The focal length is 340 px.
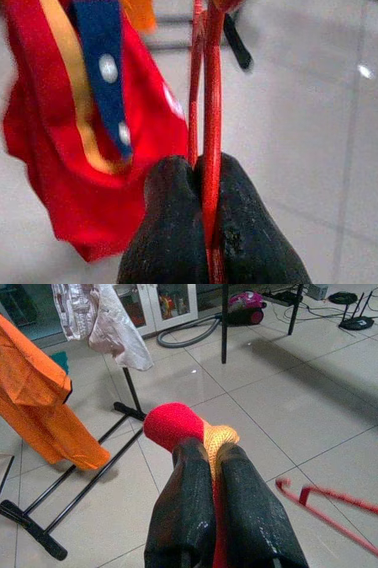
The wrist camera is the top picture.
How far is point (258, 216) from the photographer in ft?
0.218

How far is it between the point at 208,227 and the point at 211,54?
0.041 m

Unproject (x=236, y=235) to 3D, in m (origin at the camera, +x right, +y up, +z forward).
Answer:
(0.008, -0.017, 0.062)

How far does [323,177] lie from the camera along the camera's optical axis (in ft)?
3.060

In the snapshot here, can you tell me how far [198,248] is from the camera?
2.38 inches

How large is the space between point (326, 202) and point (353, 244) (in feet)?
0.389

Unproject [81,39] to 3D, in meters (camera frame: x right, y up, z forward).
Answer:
(-0.066, 0.062, 0.206)

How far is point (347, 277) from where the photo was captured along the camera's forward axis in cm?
80.7

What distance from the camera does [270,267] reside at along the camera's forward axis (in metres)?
0.058

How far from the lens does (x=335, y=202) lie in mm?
899

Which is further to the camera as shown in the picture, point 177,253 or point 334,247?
point 334,247

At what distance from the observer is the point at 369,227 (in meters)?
0.876

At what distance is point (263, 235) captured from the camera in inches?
2.47

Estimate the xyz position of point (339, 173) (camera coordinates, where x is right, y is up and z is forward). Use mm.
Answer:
(408, -88, 942)

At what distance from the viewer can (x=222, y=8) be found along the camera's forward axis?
0.078 m

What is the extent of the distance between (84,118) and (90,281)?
0.627m

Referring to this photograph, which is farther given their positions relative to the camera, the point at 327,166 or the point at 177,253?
the point at 327,166

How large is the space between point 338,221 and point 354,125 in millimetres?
317

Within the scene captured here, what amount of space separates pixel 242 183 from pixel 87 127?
0.582 feet

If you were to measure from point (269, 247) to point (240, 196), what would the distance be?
0.040ft
